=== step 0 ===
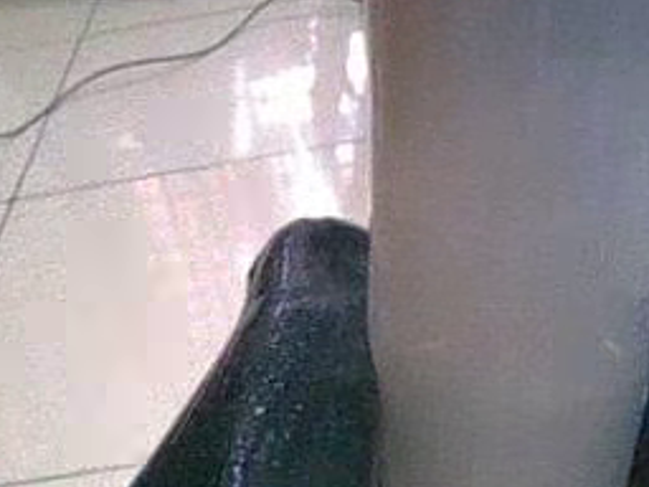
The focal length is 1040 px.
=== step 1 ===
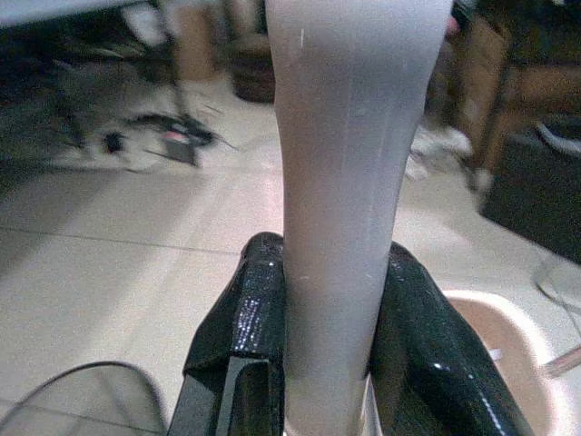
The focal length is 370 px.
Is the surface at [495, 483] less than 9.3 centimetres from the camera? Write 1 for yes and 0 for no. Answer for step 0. 1
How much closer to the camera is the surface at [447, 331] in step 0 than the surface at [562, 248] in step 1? 96.6 centimetres
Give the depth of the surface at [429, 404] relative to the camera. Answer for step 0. 6.8 centimetres
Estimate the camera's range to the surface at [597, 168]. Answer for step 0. 5.8 centimetres
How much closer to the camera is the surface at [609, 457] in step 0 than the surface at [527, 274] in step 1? 90.7 centimetres
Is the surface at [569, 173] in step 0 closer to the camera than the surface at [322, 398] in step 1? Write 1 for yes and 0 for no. 1
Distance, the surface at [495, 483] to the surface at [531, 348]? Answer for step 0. 1.2 centimetres
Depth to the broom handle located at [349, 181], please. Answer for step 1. 5.7 centimetres
